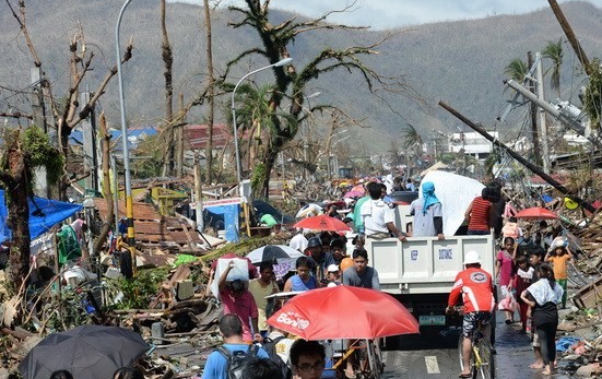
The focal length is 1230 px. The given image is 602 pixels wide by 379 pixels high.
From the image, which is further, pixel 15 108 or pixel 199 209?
pixel 199 209

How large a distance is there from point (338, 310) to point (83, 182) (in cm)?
4764

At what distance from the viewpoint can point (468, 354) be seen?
14.6 metres

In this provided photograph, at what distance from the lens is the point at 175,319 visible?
2073 cm

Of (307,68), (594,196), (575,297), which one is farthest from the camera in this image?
(307,68)

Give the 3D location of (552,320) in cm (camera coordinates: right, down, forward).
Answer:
(315, 164, 1537)

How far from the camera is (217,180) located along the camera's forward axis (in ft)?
226

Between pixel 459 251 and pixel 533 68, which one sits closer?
pixel 459 251

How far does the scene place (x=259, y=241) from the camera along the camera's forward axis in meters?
31.8

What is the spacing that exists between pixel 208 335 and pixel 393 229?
12.7ft

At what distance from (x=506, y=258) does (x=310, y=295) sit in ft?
39.6

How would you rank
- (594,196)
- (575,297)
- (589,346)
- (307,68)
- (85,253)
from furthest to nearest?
1. (307,68)
2. (594,196)
3. (85,253)
4. (575,297)
5. (589,346)

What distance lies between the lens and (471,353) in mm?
14687

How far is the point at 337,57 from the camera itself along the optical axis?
42385 millimetres

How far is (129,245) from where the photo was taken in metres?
24.6

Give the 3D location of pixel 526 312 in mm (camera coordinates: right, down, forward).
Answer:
(3579, 1963, 19510)

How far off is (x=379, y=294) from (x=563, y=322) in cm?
1086

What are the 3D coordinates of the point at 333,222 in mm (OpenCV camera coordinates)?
(640, 640, 23977)

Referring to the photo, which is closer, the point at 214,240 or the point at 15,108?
the point at 15,108

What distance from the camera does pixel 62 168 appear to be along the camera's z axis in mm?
17045

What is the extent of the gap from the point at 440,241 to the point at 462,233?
501cm

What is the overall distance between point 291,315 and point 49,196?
1541cm

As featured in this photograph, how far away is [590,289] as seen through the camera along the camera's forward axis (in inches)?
830
